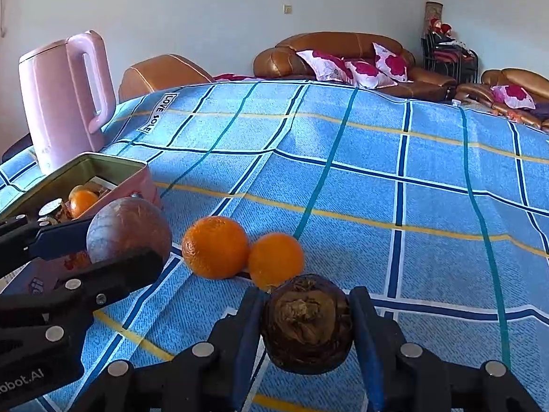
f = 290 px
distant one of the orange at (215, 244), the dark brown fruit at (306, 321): the orange
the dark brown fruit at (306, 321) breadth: 3.4 centimetres
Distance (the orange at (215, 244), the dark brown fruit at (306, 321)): 9.9 centimetres
